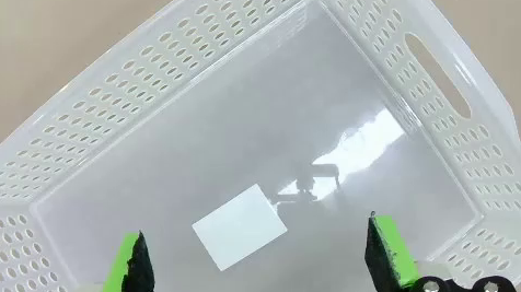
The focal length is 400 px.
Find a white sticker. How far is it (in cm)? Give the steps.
Location: (244, 223)
Opposite edges: (206, 248), (272, 207)
Span in pixels = sqrt((272 - 206)^2 + (248 - 207)^2) = 78 px
Real span: about 4.9 cm
Distance = focal length * real span / span in pixels = 400 * 4.9 / 78 = 25.1 cm
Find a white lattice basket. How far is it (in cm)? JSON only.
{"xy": [278, 94], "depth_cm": 24.6}
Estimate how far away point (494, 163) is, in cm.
17.9
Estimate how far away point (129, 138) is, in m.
0.256
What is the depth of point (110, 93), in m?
0.214
